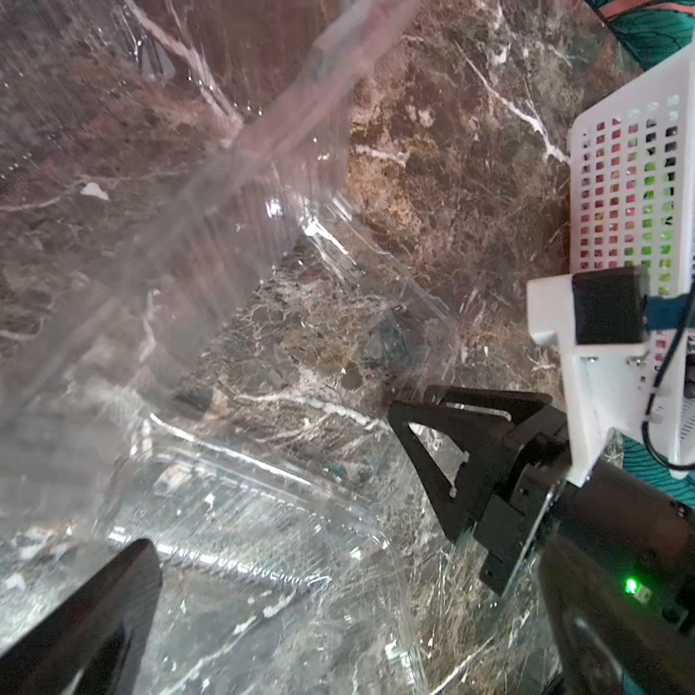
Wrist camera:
**How far left or right of the fingertips is the white basket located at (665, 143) in metres?**
Right by 0.246 m

**After going 0.1 m forward, am I still short of the white basket? Reply YES or NO.**
YES

